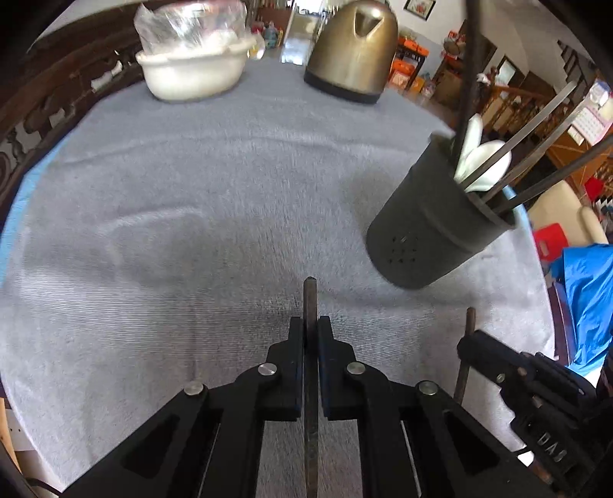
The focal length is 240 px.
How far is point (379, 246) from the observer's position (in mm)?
164

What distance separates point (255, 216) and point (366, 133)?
0.213m

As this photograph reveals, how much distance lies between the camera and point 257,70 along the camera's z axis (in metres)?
0.325

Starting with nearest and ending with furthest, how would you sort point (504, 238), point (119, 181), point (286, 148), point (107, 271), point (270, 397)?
1. point (270, 397)
2. point (107, 271)
3. point (119, 181)
4. point (286, 148)
5. point (504, 238)

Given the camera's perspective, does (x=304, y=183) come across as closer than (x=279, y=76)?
Yes

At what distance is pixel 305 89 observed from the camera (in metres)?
0.312

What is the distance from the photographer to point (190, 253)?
14.4cm

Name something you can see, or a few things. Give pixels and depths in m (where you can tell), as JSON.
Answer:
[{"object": "dark utensil holder", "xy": [429, 238], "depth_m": 0.124}, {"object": "worktop", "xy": [192, 230], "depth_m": 0.152}, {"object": "bowl", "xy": [192, 73]}, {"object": "grey-clothed counter", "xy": [171, 230], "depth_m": 0.148}]

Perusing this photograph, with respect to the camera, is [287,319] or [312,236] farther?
[312,236]

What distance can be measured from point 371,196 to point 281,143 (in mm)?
107

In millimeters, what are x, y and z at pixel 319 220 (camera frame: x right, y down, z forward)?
(11, -33, 184)

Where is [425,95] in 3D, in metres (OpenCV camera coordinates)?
(1.970, -2.745, 2.752)

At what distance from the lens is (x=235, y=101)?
0.247m

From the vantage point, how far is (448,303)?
18.1cm

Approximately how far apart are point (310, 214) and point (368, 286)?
0.072 meters

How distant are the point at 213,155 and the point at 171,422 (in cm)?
20.8

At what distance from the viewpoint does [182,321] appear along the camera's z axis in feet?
0.406

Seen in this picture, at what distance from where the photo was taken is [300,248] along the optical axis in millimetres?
168
